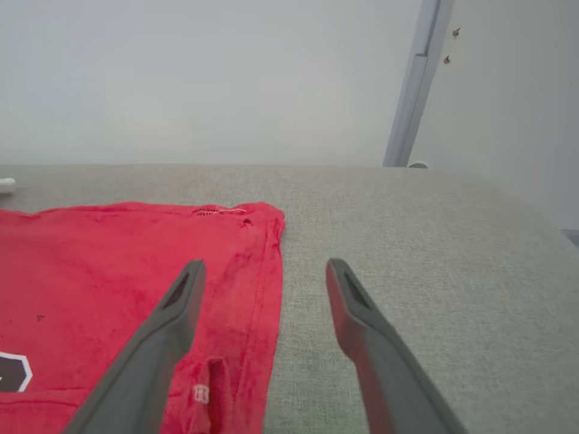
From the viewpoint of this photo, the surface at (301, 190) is thirteen inches away.
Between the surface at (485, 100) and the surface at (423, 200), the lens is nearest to the surface at (423, 200).
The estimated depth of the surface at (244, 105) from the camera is nineteen inches.
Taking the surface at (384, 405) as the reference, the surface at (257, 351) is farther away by four inches.
